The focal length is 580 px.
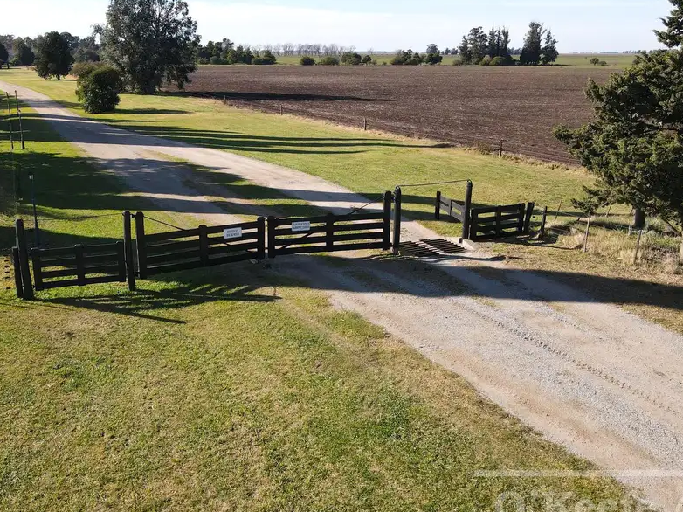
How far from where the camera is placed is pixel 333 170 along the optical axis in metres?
28.3

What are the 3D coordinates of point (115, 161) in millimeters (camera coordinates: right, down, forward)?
(-11775, -4942, 29578)

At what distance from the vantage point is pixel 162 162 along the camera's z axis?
29.4 m

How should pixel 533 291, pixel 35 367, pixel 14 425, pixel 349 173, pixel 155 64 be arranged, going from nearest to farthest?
pixel 14 425, pixel 35 367, pixel 533 291, pixel 349 173, pixel 155 64

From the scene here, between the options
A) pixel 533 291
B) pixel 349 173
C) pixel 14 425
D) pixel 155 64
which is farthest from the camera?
pixel 155 64

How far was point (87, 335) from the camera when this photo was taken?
11.1 metres

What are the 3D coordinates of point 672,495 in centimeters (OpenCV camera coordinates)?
(410, 296, 769)

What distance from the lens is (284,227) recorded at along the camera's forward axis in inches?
721

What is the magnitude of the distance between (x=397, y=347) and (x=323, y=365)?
1.58 metres

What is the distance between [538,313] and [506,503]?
20.1 feet

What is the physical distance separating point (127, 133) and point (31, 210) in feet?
72.9

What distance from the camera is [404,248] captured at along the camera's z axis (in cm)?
1667

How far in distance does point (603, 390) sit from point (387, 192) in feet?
26.3

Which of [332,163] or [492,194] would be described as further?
[332,163]

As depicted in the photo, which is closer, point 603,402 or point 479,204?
point 603,402

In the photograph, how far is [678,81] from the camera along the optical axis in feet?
50.7

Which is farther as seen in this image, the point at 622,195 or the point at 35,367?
the point at 622,195

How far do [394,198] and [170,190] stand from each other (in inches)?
447

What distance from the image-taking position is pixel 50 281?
1299 cm

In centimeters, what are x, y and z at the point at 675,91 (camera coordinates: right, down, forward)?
(852, -423, 1534)

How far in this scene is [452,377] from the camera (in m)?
10.2

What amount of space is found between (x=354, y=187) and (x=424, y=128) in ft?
71.5

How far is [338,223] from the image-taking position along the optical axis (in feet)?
60.5
